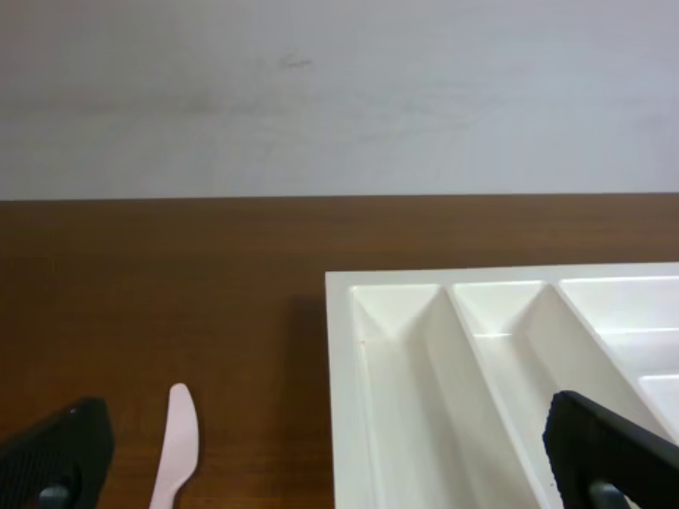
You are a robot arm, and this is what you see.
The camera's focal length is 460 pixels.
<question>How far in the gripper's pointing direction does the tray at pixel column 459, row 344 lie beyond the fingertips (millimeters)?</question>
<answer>186</answer>
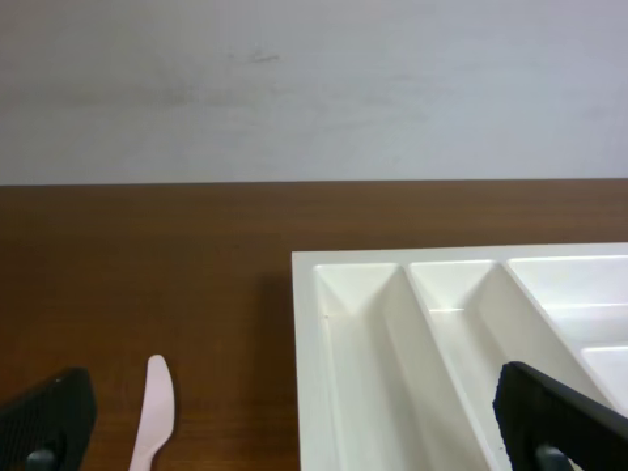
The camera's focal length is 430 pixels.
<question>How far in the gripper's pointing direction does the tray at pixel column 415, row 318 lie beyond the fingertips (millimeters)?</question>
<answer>185</answer>
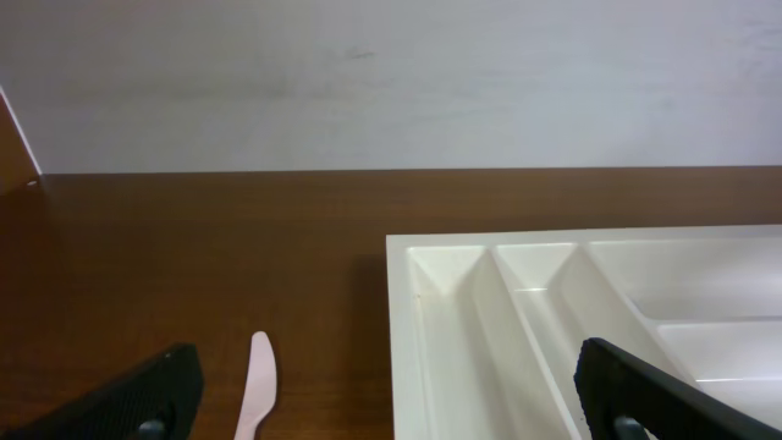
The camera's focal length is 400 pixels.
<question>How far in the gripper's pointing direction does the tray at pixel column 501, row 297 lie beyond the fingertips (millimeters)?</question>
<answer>185</answer>
